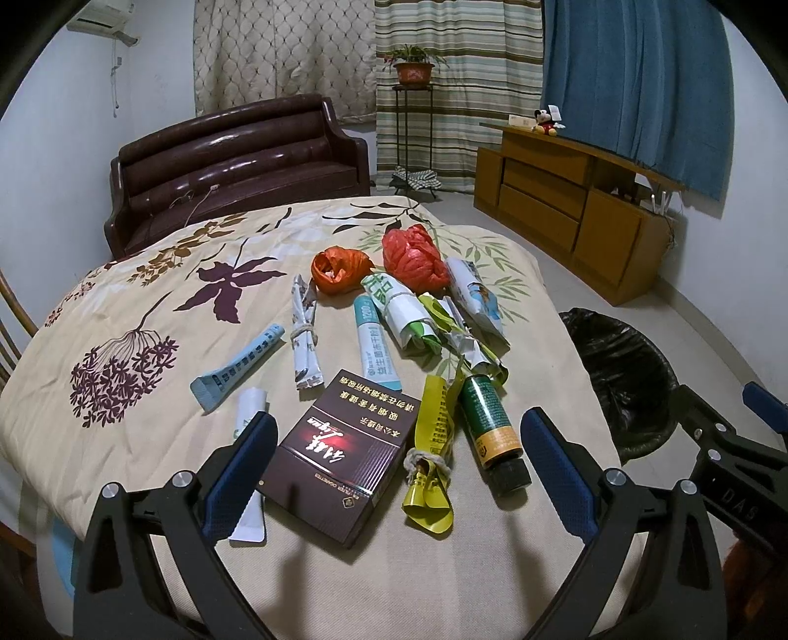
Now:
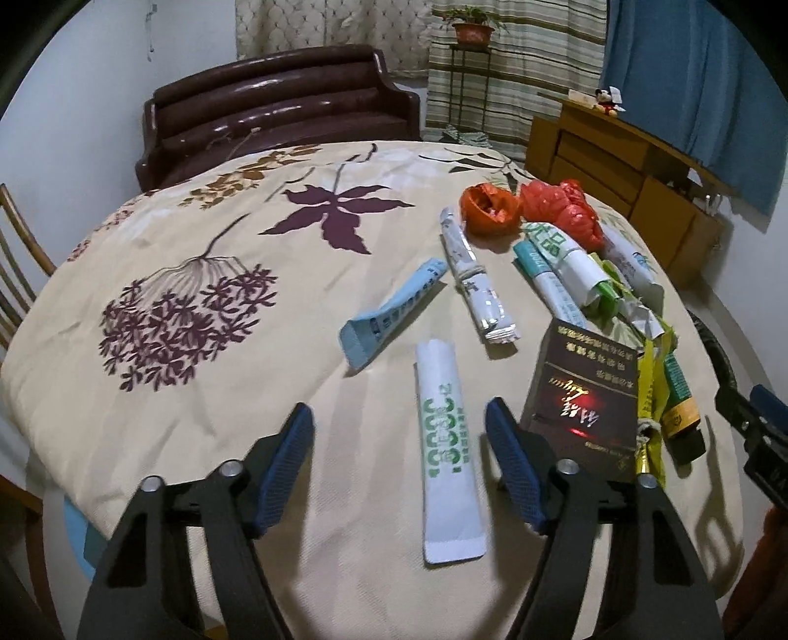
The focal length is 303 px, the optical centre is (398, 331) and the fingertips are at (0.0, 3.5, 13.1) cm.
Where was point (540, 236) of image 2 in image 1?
[373, 287]
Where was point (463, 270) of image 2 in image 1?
[294, 330]
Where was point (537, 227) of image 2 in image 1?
[371, 279]
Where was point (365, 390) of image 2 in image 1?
[212, 424]
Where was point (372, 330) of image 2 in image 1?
[216, 383]
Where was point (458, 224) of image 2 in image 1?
[300, 291]
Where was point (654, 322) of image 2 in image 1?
[477, 352]
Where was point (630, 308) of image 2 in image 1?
[457, 341]
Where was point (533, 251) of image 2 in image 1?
[367, 303]
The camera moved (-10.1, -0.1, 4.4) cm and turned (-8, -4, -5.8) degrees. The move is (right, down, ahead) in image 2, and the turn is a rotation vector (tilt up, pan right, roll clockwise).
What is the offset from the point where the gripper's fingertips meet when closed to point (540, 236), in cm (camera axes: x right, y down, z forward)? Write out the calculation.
Match in image 1: (373, 287)
Lens distortion: too large to triangulate
Depth ≈ 19.6 cm
Right of the camera ≈ 10.3 cm
Down from the camera ≈ -6.9 cm
Offset = (right, down, depth) - fingertips = (10.3, -6.9, 19.6) - (0.0, 3.5, 13.1) = (10.3, -10.4, 6.5) cm
Between the fingers? no
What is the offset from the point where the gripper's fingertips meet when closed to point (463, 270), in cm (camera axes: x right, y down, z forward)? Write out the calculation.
Match in image 1: (294, 330)
Lens distortion: small
Without the rotation = (294, 330) rotated by (8, 4, 5.8) degrees = (319, 279)
Parallax in x = 319 - 463 = -144 px
Pixels from centre = 319 - 398 = -79 px
Depth = (focal length · move right - pixels from centre · move ahead) / parallax = (303 · (-10.1) - (-79) · 4.4) / (-144) = (-3060.3 - (-347.6)) / (-144) = -2712.7 / (-144) = 18.8 cm
Right of the camera ≈ 4.2 cm
Down from the camera ≈ -3.9 cm
Offset = (right, down, depth) - fingertips = (4.2, -3.9, 18.8) - (0.0, 3.5, 13.1) = (4.2, -7.4, 5.7) cm
Between the fingers? no
